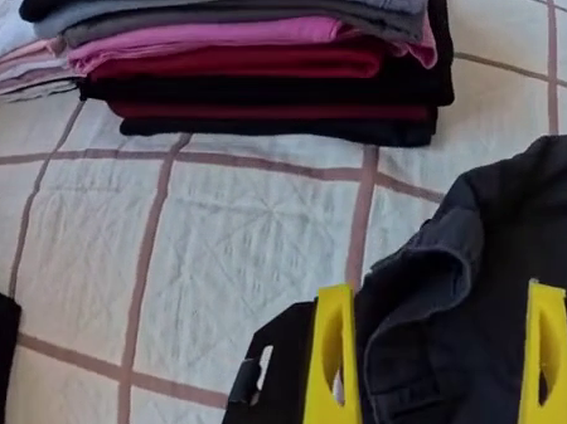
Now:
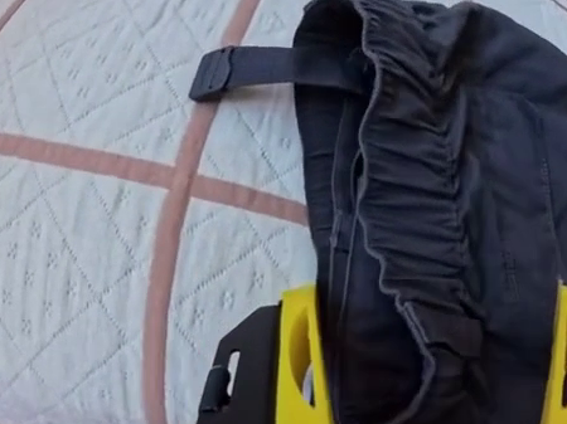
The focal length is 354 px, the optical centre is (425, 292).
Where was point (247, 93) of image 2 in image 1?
out of view
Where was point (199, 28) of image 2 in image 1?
out of view
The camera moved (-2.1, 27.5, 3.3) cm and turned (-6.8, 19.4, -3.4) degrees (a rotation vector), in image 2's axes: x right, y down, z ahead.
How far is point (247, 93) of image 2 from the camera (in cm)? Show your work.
In image 1: out of view, so can't triangulate
Depth ≈ 14.7 cm
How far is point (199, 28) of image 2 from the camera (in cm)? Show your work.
In image 1: out of view, so can't triangulate
Depth ≈ 13.3 cm
